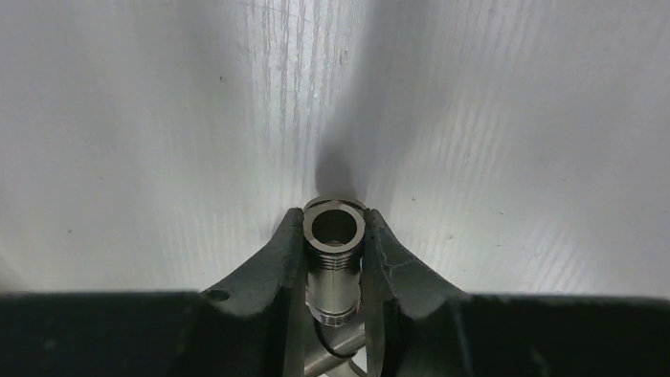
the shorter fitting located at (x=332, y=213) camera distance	14 centimeters
